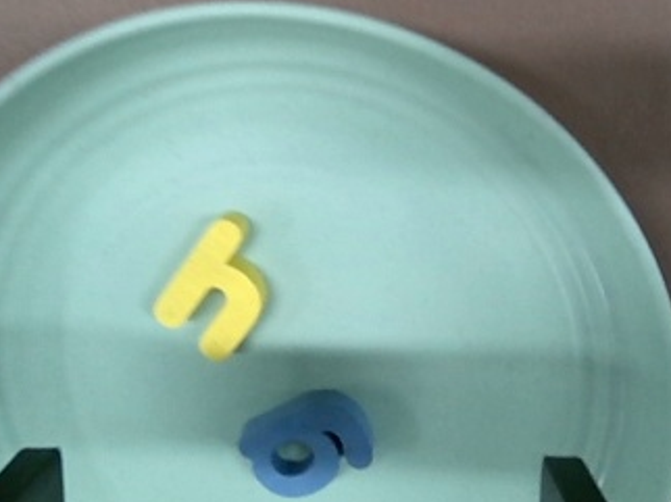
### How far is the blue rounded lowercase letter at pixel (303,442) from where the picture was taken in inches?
~8.8 inches

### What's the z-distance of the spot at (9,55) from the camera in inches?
~8.2 inches

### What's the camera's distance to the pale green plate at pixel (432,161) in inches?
~7.8 inches

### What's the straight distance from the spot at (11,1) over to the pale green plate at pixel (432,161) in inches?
~4.5 inches

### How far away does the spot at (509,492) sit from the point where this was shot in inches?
~8.7 inches

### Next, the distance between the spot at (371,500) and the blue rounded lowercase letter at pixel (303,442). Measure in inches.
~1.0 inches

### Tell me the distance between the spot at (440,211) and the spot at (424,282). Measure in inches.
~0.8 inches

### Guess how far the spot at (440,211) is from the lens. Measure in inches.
~7.9 inches

